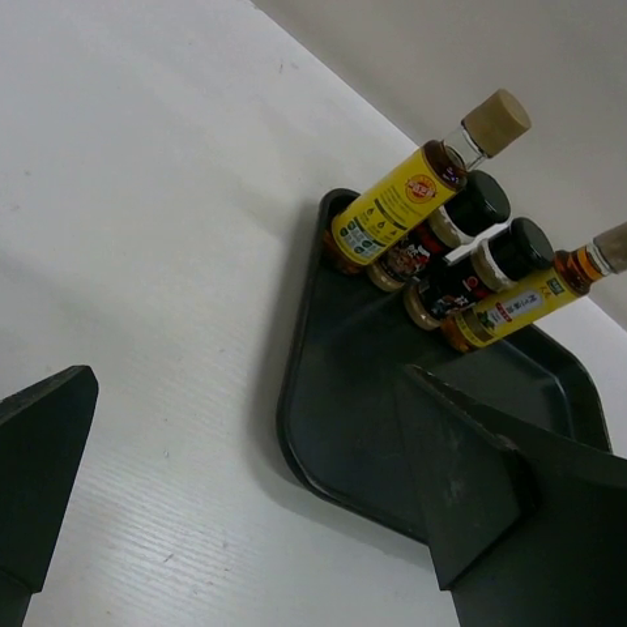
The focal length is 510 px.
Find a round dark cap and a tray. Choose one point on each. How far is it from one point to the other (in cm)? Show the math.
Round dark cap: at (521, 248), depth ≈ 33.0 cm
Tray: at (355, 338), depth ≈ 35.7 cm
Offset in the image plane ≈ 12.0 cm
Depth offset = 35.7 - 33.0 = 2.7 cm
Total distance = √(offset in the image plane² + depth offset²) = √(12.0² + 2.7²) = 12.3 cm
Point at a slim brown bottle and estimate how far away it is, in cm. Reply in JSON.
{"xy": [623, 247], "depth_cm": 32.0}
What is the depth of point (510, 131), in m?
0.278
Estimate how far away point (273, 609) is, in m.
0.240
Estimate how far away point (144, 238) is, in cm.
29.3
